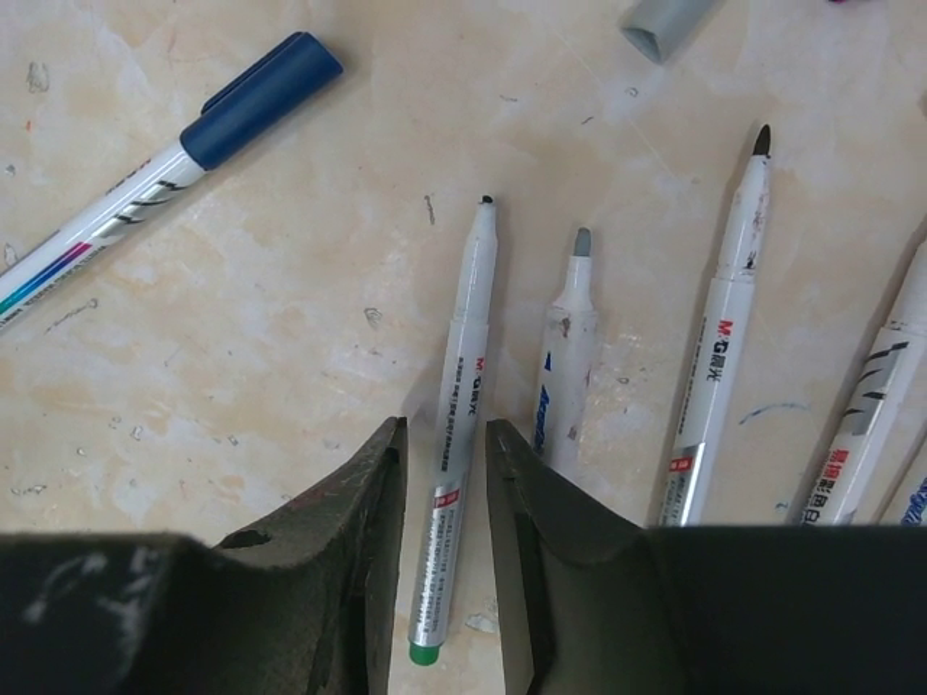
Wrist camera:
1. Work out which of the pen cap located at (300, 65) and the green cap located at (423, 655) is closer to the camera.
pen cap
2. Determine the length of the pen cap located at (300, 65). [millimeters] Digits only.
41
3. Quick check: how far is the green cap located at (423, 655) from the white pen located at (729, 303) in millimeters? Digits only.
126
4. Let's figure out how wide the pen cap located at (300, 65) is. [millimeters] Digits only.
13
